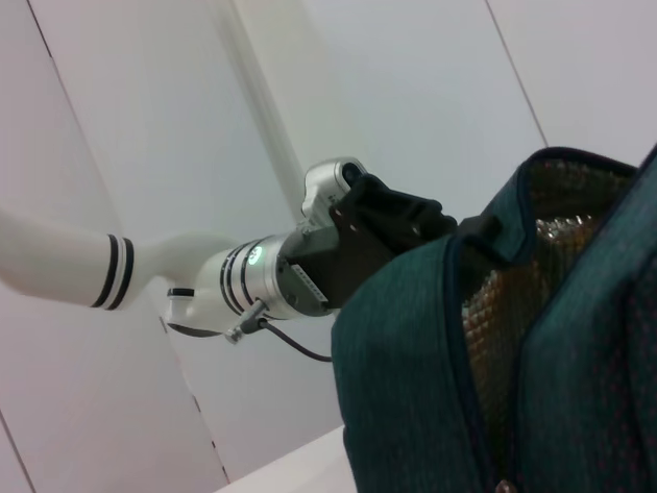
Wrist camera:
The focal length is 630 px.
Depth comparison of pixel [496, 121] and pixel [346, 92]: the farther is pixel [346, 92].
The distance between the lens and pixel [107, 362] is 145 centimetres.
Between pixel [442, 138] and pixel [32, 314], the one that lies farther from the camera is pixel [32, 314].
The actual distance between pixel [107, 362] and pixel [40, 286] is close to 107 centimetres.
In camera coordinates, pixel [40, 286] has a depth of 45 centimetres.
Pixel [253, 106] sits 148 centimetres from the camera.
